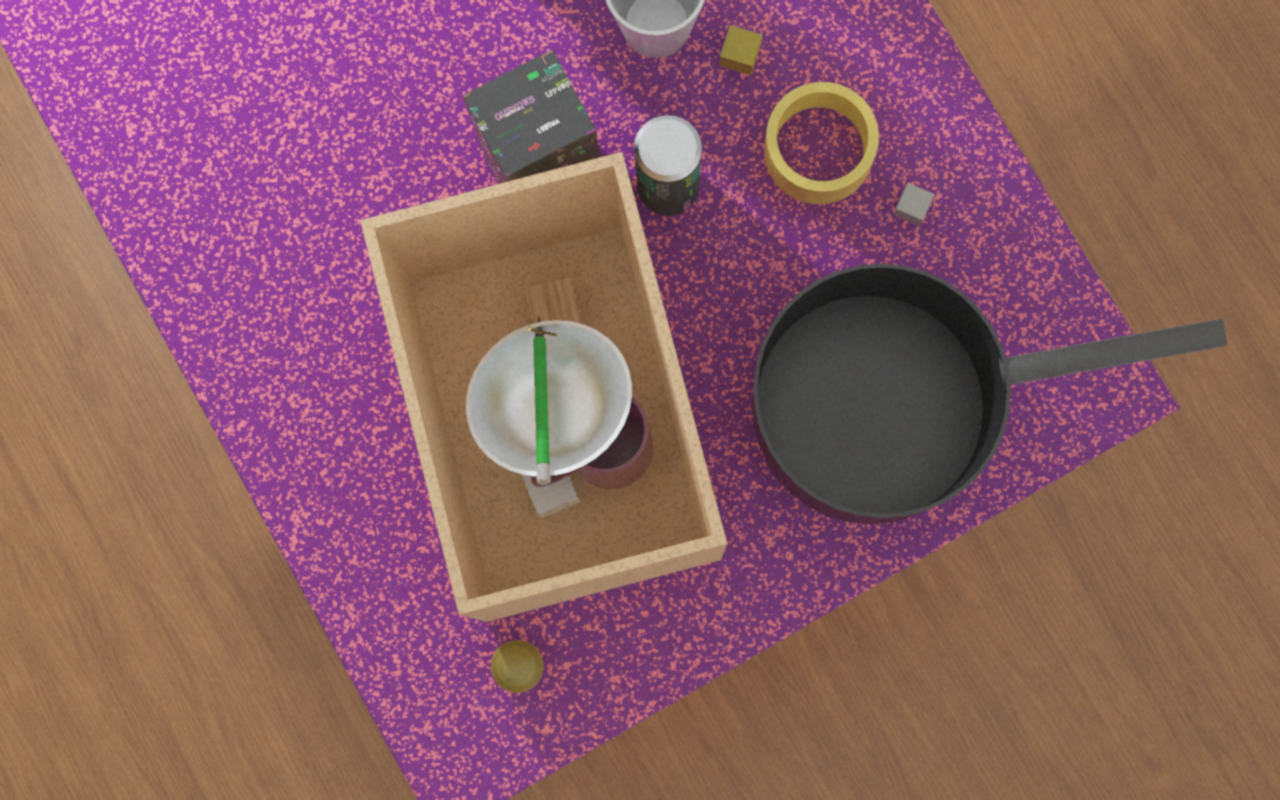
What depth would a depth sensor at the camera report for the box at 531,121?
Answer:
1.58 meters
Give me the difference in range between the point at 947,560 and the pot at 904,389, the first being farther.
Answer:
0.73 meters
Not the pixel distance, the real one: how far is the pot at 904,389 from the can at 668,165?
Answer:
0.28 meters
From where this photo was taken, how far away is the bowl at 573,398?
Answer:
1.65 meters
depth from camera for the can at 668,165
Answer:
1.64 meters
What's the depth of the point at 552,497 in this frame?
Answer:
1.71 meters
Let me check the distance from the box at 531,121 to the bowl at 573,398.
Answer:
0.22 meters
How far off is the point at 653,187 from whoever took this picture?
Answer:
1.68 meters
